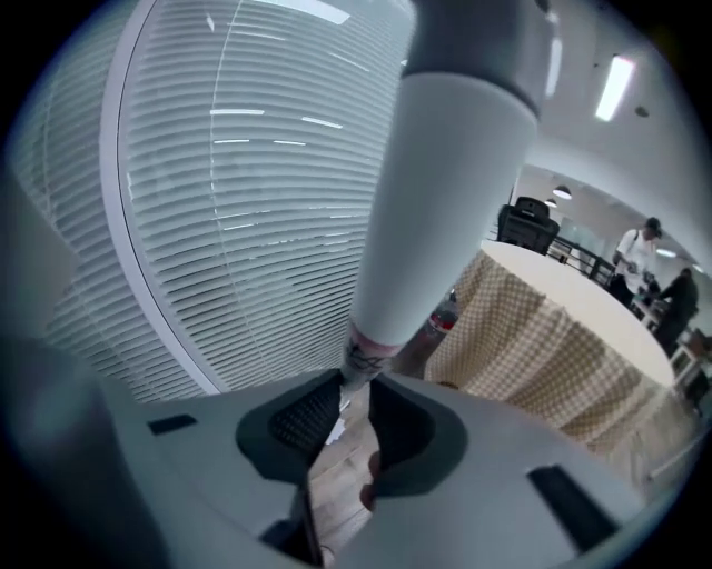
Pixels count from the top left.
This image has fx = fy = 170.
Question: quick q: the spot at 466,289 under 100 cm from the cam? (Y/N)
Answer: Y.

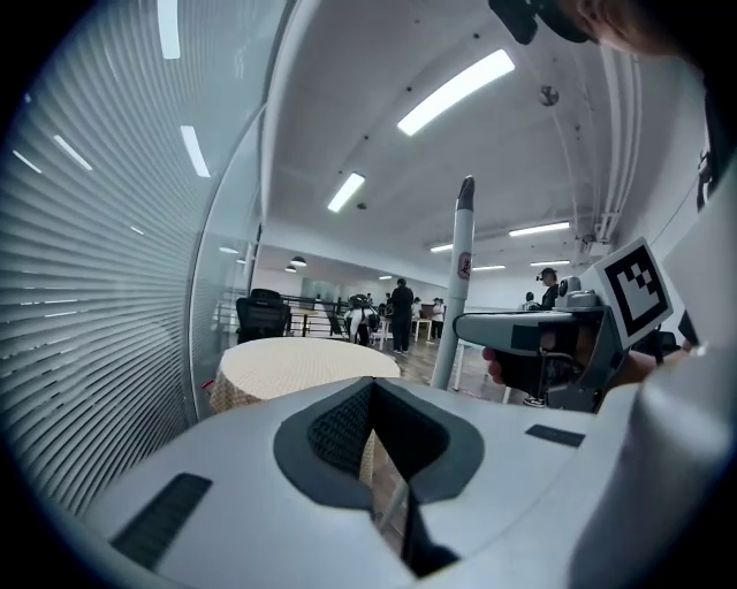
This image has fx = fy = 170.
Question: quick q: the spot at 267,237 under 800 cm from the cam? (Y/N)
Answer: Y.

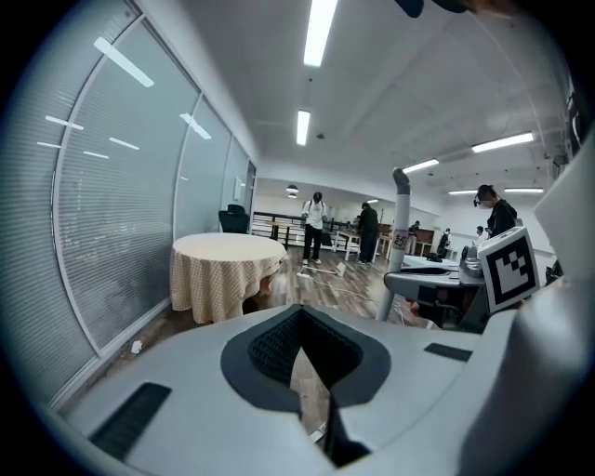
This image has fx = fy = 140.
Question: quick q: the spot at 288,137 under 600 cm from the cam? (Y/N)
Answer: Y.

